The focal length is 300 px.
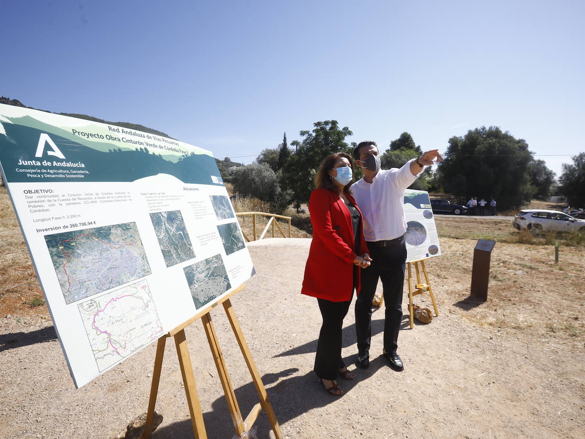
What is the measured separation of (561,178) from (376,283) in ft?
126

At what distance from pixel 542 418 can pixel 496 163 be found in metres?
30.9

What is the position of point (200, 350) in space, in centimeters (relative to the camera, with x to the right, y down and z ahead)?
(-102, 146, 334)

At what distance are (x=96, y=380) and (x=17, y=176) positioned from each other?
2.58 m

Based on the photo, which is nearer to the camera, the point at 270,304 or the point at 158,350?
the point at 158,350

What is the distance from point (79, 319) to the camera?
122cm

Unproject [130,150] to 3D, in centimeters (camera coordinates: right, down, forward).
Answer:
(-87, -37, 163)

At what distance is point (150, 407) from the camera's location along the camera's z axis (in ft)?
6.68

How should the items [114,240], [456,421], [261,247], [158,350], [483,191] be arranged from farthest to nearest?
[483,191], [261,247], [456,421], [158,350], [114,240]

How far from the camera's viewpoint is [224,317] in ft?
13.9

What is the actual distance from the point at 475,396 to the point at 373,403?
3.06 feet

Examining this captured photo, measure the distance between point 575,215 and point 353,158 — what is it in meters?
25.3

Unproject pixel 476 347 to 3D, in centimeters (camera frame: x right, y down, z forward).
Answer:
(214, 149, 336)

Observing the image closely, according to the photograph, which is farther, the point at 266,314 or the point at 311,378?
the point at 266,314

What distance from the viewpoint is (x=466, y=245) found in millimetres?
9948

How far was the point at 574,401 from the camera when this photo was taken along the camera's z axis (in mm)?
2467

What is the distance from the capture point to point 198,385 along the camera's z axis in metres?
2.77

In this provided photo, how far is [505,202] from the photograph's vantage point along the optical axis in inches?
1043

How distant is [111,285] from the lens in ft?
4.45

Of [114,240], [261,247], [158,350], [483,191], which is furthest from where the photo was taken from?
[483,191]

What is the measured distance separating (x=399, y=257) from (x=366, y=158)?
3.10ft

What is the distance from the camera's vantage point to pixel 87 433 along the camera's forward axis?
227cm

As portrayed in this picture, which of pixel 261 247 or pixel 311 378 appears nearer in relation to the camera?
pixel 311 378
